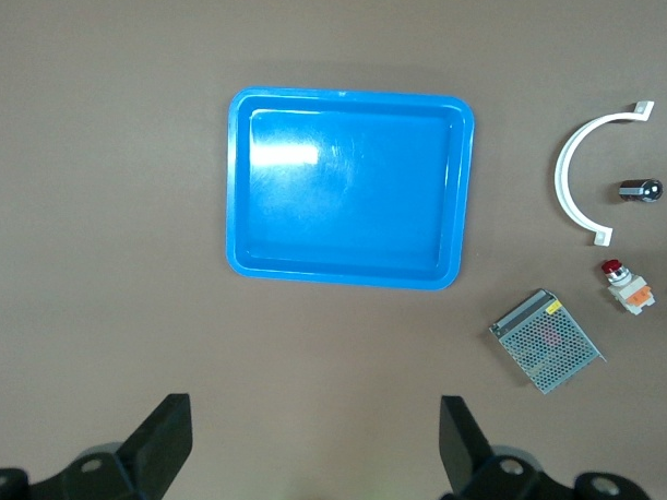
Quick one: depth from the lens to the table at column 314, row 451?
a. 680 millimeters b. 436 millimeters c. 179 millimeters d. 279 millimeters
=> a
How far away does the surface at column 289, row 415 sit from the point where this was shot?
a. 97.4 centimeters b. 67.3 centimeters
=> b
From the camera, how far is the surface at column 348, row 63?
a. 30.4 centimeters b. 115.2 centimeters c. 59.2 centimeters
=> c
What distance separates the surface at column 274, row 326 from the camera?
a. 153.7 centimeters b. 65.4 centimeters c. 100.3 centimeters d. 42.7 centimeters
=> b
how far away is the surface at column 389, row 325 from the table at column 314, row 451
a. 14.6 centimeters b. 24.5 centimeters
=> b
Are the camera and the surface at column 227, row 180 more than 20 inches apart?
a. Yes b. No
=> a
